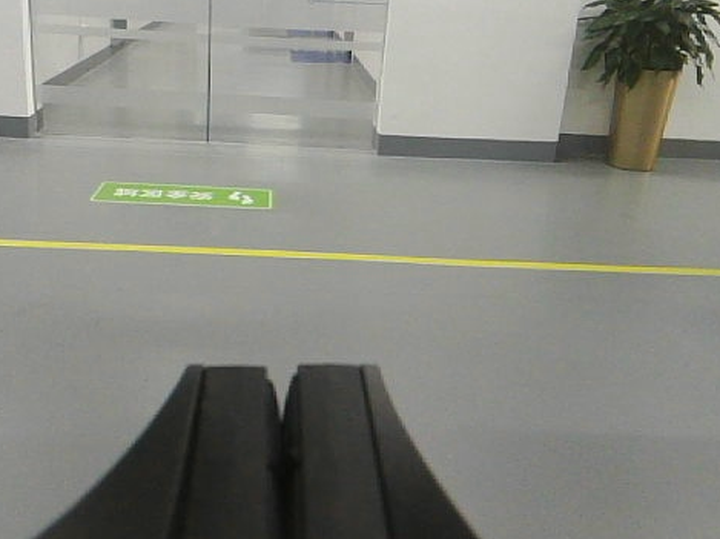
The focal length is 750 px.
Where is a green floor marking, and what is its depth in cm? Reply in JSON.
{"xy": [168, 194], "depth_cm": 315.8}
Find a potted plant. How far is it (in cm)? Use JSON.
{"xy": [651, 31], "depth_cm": 362.2}
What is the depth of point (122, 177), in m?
3.346
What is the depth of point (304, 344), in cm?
201.4
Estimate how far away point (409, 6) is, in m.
3.800
